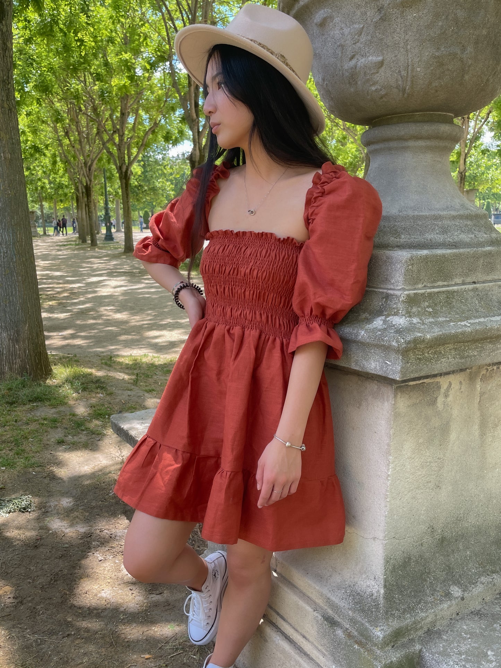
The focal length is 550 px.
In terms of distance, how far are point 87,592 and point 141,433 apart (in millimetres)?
910

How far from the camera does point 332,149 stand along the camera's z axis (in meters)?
16.5

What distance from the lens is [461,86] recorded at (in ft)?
5.27

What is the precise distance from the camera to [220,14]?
12672 millimetres

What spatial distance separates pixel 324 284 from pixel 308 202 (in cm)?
27

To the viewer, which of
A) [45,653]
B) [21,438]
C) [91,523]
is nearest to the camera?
[45,653]

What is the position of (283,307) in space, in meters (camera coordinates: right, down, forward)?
(0.10, -0.08, 1.62)

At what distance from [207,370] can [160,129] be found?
20364 millimetres

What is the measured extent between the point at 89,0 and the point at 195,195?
34.8 feet

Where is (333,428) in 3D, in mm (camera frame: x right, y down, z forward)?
(247, 283, 1652)

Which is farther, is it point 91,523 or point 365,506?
point 91,523

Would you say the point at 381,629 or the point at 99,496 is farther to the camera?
the point at 99,496

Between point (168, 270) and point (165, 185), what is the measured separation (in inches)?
1766

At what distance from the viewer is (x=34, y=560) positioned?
2.59 metres

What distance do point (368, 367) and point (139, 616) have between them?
5.13 feet

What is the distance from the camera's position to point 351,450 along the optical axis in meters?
1.63

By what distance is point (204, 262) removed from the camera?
1.76 metres

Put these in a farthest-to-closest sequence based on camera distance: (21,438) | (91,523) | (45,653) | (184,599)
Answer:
(21,438) → (91,523) → (184,599) → (45,653)

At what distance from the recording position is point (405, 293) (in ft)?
4.81

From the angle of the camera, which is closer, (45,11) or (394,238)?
(394,238)

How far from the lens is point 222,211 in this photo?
1839mm

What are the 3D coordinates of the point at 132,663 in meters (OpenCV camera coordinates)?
(-0.43, 1.21, 2.02)

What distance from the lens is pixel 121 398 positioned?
474 cm
